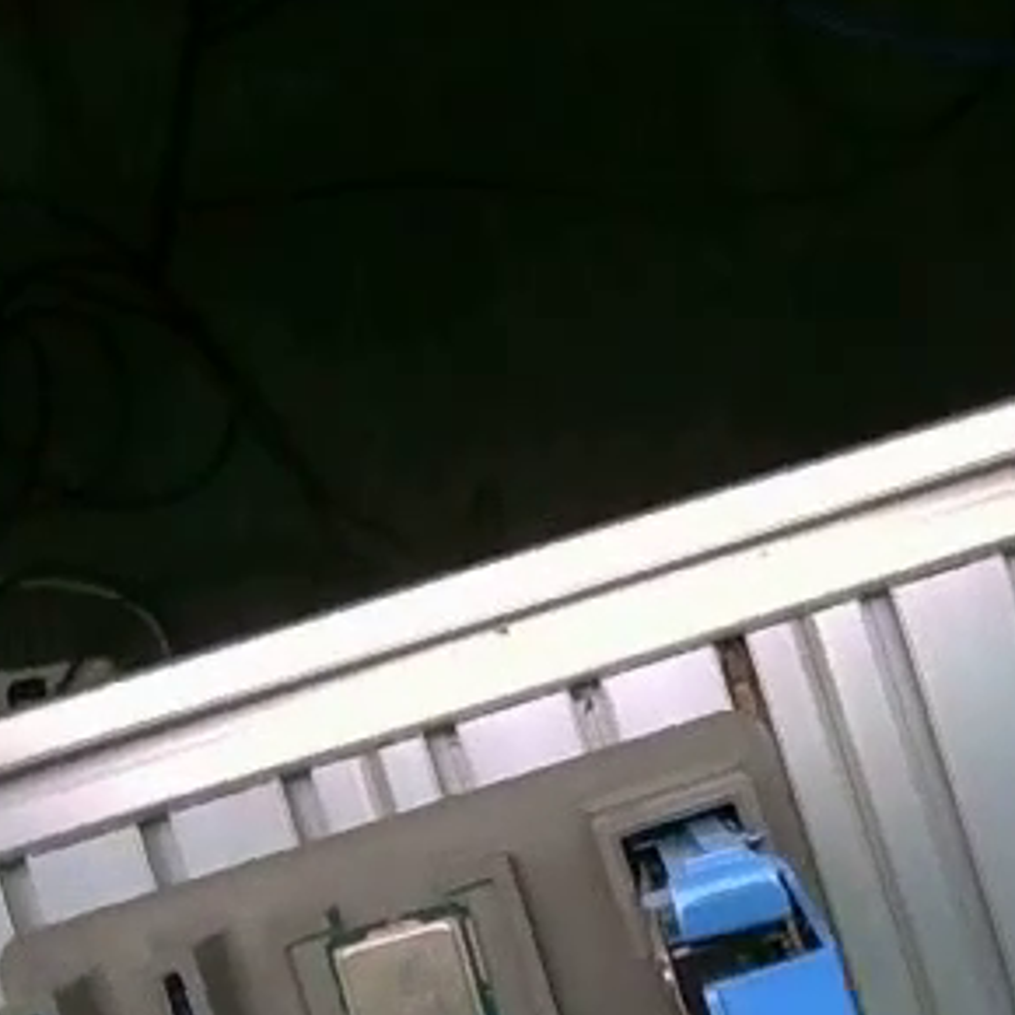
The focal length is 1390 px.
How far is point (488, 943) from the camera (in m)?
0.346
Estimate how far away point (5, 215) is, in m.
1.216
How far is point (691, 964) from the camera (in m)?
0.209
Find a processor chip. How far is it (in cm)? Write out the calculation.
Pixel: (414, 988)
Edges: (348, 1008), (480, 973)
Size in pixels = √((480 − 348)² + (1008 − 973)²) = 137 px
True size ≈ 3.4 cm
Distance from the camera = focal length × true size ÷ size in pixels = 1390 × 3.4 ÷ 137 = 34.5 cm
